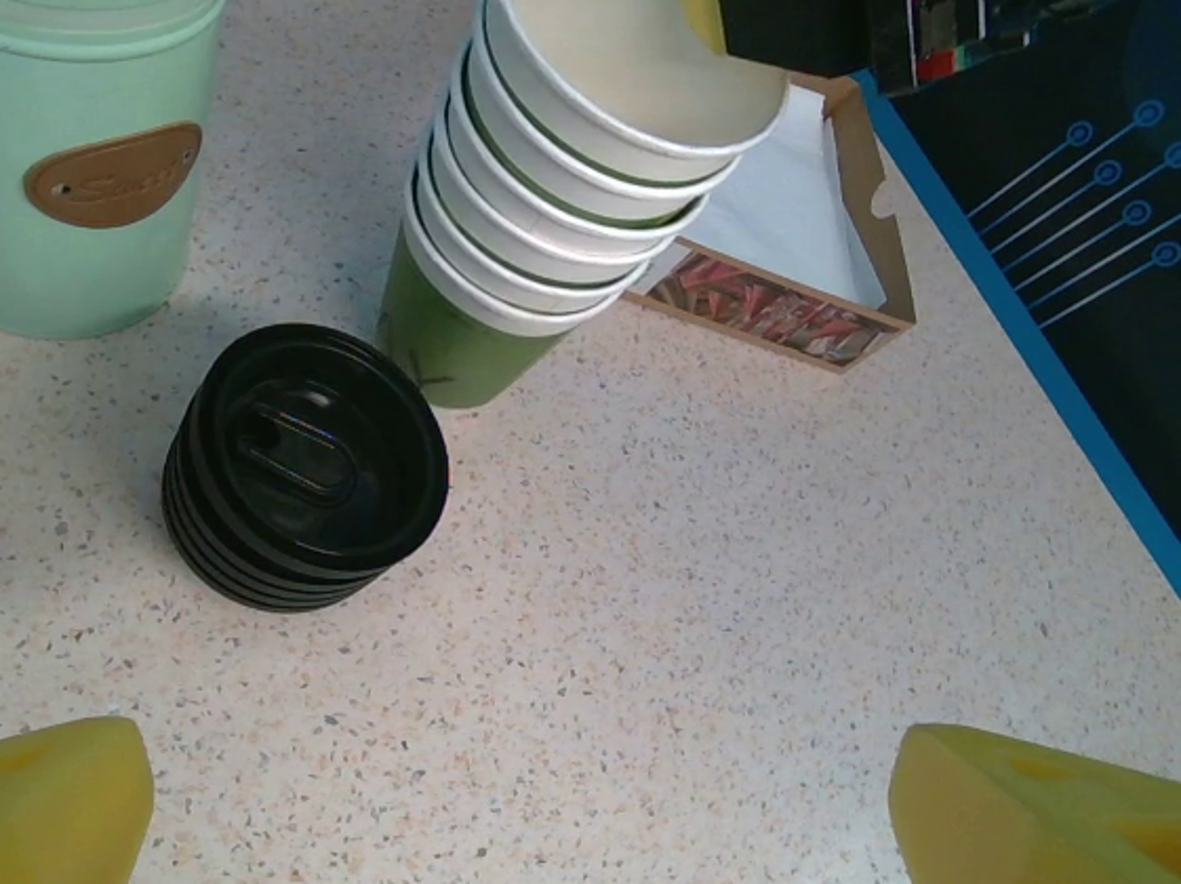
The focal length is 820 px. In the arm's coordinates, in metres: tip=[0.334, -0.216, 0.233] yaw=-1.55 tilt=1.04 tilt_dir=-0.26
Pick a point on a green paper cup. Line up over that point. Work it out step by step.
Green paper cup: at (462, 342)
Where the gripper would land: (233, 854)
Offset right in the image ≈ 0.045 m
Offset up in the image ≈ 0.172 m
Image right, in the arm's axes = (cos(yaw), sin(yaw)) = (cos(-1.55), sin(-1.55)) = (0.021, -1.000)
Image up, in the arm's axes = (-sin(yaw), cos(yaw)) = (1.000, 0.021)
Move = offset right · image right + offset up · image up = 0.045 · (0.021, -1.000) + 0.172 · (1.000, 0.021) = (0.173, -0.041) m
Goal = tip + move = (0.334, -0.216) + (0.173, -0.041) = (0.507, -0.257) m
Length of the move = √(0.173² + (-0.041)²) = 0.178 m
Lined up to begin with (within 0.02 m)? 0.178 ≥ 0.02, so no
